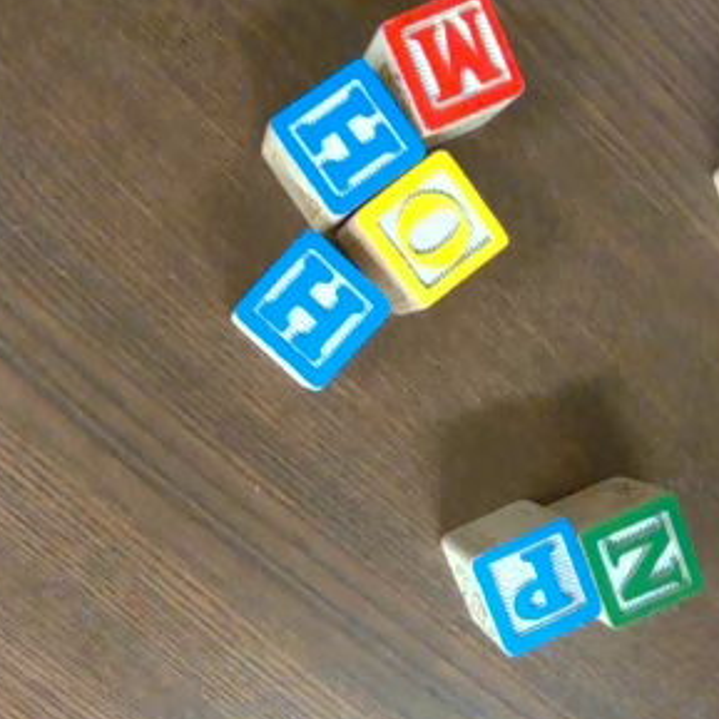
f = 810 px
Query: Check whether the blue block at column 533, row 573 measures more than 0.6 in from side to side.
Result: Yep
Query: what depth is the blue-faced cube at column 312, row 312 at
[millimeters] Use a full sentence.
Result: Seen from the camera, the blue-faced cube at column 312, row 312 lies at a depth of 205 mm.
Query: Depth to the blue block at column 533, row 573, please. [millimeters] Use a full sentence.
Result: Measured from the camera, the blue block at column 533, row 573 is 216 mm away.
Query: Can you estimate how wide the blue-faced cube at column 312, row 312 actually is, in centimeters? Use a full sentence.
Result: The blue-faced cube at column 312, row 312 measures 3.0 cm across.
